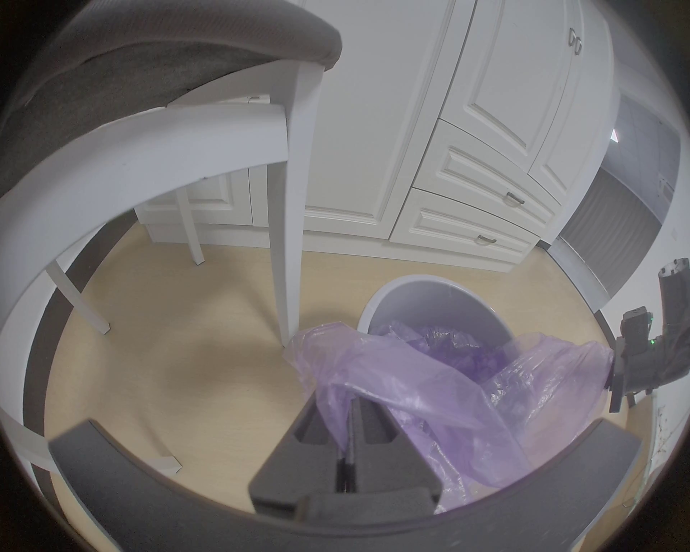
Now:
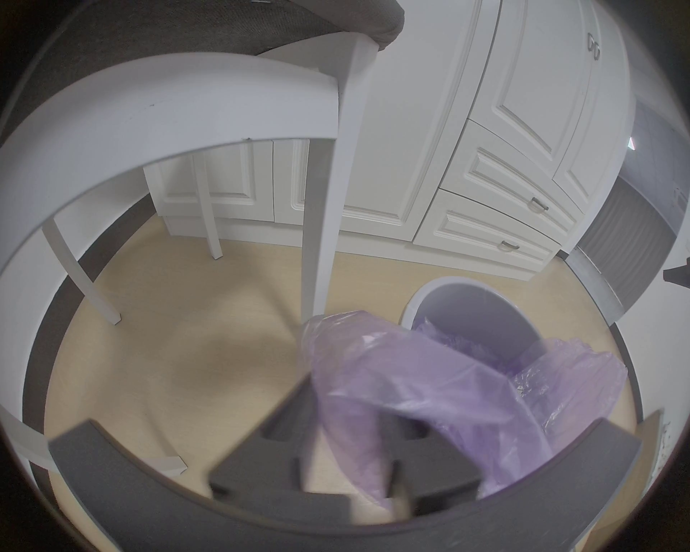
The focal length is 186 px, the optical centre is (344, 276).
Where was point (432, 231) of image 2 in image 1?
[407, 229]
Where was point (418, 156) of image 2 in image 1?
[389, 157]
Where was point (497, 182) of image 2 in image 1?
[470, 178]
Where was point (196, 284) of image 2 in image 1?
[180, 291]
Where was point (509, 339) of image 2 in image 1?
[476, 332]
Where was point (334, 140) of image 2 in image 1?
[286, 162]
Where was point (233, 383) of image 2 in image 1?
[220, 383]
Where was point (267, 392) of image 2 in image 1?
[252, 390]
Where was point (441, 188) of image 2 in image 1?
[414, 186]
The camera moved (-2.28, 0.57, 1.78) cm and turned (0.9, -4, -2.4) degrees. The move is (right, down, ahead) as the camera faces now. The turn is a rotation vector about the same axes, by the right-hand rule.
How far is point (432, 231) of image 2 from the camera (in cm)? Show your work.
In image 1: (407, 229)
Lens distortion: small
Without the rotation = (407, 229) rotated by (-0.9, 4, 2.4) degrees = (423, 234)
Parallax in x = 423 - 432 = -9 px, too small to triangulate
Depth ≈ 51.2 cm
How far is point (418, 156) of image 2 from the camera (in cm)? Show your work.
In image 1: (389, 157)
Lens distortion: too large to triangulate
Depth ≈ 35.9 cm
